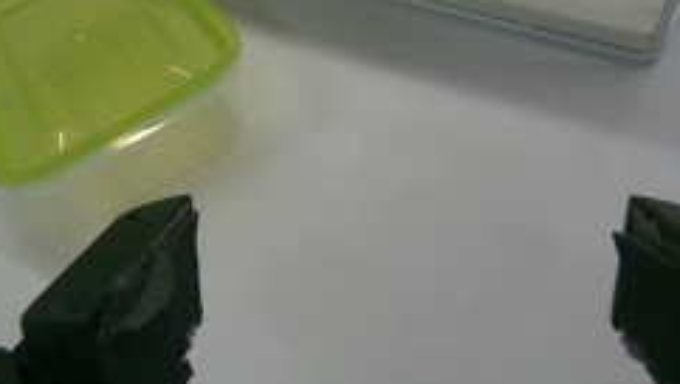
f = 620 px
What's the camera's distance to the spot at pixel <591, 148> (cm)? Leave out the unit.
24.4
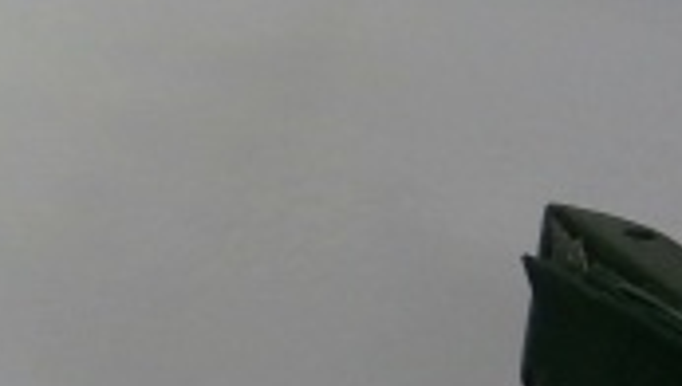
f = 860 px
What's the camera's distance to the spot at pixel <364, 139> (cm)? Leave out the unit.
22.0
